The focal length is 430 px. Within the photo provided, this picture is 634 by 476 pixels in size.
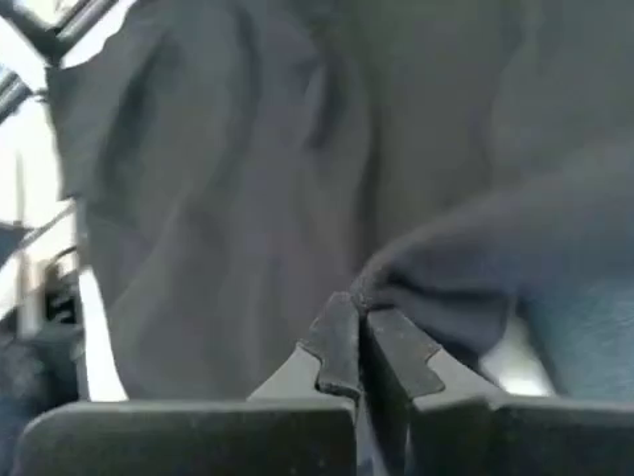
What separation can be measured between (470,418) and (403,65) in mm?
290

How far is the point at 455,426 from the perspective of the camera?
0.047m

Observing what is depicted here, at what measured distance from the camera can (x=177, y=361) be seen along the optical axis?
29.1 cm

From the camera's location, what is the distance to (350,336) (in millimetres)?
79

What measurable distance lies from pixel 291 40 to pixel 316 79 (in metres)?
0.046

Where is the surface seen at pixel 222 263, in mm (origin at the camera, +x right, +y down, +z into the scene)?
(-69, 19, 309)

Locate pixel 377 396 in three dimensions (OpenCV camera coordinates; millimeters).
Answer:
(11, 29, 79)

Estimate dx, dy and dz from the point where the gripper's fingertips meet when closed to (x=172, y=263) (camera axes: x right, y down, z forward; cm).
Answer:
(-11.8, 0.0, 21.1)

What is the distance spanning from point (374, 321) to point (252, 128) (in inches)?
10.73

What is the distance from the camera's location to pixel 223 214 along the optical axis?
321 mm

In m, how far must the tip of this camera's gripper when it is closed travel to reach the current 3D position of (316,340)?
0.033

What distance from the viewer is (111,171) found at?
37.6 centimetres

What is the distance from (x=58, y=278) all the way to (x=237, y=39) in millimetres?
308

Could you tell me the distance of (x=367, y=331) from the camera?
83mm

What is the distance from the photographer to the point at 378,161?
0.282 metres

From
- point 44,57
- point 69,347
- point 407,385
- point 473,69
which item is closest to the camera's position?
point 407,385

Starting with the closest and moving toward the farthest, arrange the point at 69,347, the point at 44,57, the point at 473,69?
the point at 473,69 → the point at 69,347 → the point at 44,57

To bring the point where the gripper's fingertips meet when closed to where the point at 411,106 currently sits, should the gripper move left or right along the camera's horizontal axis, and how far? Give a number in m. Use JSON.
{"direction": "right", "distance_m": 0.054}

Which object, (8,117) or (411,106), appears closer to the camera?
(411,106)

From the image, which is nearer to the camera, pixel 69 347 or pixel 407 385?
pixel 407 385

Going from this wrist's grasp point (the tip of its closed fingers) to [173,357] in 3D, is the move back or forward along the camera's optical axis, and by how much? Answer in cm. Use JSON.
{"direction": "forward", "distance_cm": 18.4}

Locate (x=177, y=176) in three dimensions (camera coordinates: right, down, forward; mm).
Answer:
(-116, -51, 352)

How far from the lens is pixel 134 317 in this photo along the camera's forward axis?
0.315 metres

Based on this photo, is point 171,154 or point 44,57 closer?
point 171,154

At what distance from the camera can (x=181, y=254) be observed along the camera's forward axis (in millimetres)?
320
